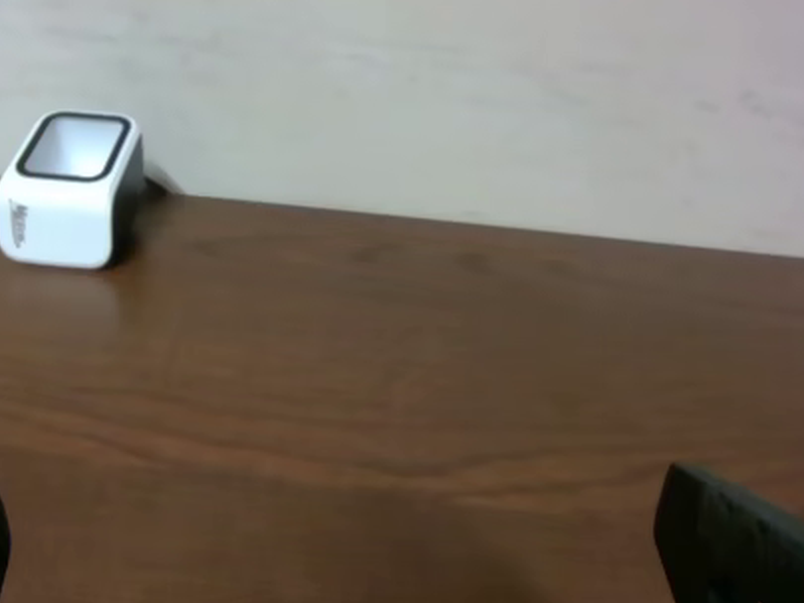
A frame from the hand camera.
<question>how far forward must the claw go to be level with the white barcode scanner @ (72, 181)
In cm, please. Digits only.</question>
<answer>37.7</answer>
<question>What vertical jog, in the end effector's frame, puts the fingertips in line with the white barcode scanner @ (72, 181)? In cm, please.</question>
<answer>4.4 down</answer>
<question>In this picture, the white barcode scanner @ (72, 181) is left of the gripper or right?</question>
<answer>left</answer>
